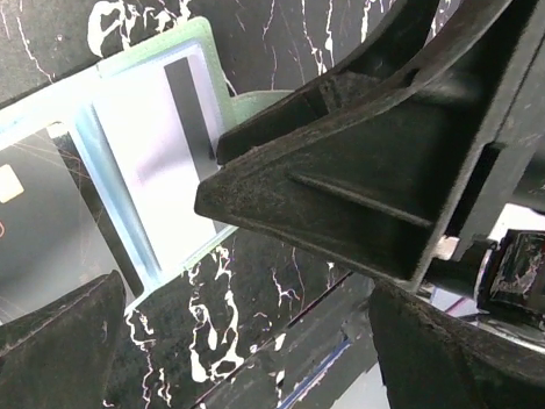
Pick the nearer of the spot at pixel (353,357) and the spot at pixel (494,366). the spot at pixel (494,366)
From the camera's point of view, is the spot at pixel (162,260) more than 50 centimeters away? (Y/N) N
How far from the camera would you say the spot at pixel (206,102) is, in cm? around 20.9 centimeters
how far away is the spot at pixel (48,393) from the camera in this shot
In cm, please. around 9.2 centimeters
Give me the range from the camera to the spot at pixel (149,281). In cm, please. around 20.4 centimeters
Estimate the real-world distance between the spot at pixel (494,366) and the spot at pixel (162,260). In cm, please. around 15.7 centimeters
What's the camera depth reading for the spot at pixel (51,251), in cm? around 16.4 centimeters
